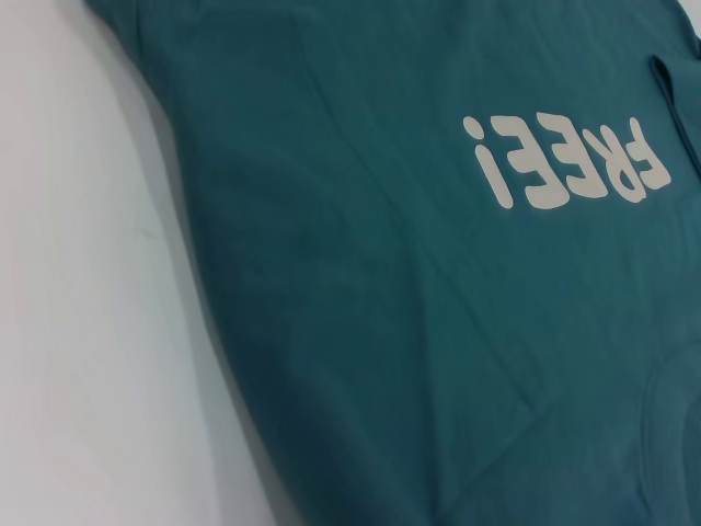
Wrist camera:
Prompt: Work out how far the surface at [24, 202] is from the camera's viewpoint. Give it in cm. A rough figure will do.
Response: 19

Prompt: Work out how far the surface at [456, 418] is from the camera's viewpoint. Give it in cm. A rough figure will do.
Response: 23

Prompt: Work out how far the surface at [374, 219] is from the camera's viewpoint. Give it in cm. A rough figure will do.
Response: 25

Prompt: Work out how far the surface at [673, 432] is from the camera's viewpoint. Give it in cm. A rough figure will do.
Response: 29

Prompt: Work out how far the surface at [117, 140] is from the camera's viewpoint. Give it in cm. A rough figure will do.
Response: 21

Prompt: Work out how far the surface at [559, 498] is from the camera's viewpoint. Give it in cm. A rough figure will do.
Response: 24

